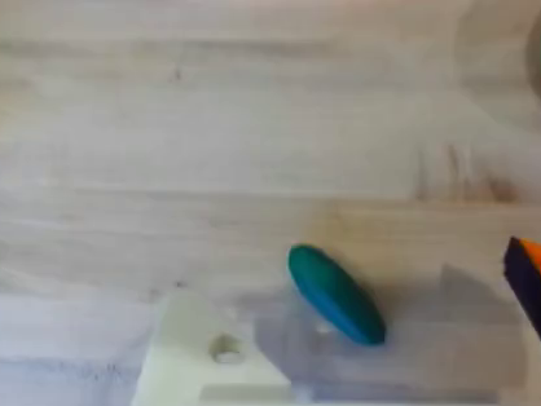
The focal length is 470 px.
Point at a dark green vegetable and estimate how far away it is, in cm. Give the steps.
Position in the image: (337, 294)
Edge pixels: (289, 249), (382, 343)
Span in pixels = √((382 − 289)² + (343 − 249)²) = 132 px
Real span ≈ 9.2 cm
Distance from the camera = focal length × real span ÷ span in pixels = 470 × 9.2 ÷ 132 = 32.8 cm
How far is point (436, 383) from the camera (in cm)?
33.0
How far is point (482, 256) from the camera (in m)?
0.343
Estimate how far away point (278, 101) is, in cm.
38.5
